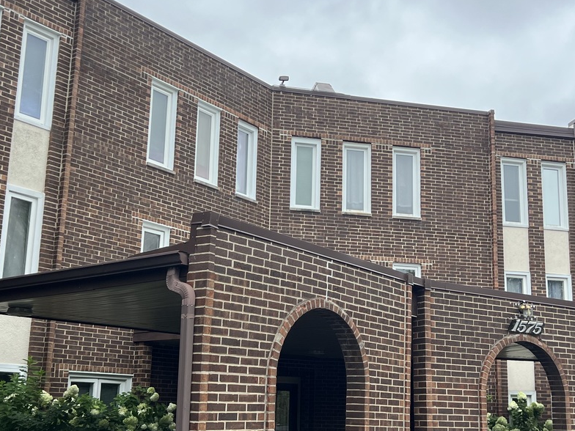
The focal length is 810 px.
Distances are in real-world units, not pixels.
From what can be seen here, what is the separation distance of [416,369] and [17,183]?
7352mm

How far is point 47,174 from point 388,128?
8827 mm

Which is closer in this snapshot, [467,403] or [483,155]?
[467,403]

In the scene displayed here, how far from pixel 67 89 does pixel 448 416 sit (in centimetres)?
888

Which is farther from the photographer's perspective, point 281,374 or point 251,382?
point 281,374

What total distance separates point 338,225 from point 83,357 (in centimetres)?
720

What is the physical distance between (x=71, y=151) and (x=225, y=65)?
4987 mm

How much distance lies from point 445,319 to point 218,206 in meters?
7.26

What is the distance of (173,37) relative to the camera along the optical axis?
56.1 ft

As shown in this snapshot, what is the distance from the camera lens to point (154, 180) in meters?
16.1

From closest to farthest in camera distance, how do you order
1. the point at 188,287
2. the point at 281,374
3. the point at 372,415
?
the point at 188,287, the point at 372,415, the point at 281,374

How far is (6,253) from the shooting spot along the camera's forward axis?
1349 centimetres

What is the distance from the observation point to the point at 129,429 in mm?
11566

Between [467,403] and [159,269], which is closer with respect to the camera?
[159,269]

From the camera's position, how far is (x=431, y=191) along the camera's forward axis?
64.4ft

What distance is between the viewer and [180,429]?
759 cm

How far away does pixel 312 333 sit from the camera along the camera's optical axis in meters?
12.6

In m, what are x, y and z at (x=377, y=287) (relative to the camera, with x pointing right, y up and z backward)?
(1.18, -0.95, -10.49)

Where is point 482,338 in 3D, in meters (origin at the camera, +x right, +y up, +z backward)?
(2.88, -1.81, -11.69)

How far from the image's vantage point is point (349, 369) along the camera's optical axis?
392 inches

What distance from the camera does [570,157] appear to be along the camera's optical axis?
21.0 meters

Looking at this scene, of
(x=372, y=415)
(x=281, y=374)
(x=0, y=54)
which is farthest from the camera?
(x=281, y=374)

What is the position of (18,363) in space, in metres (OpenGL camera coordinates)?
(-4.36, -2.42, -13.20)
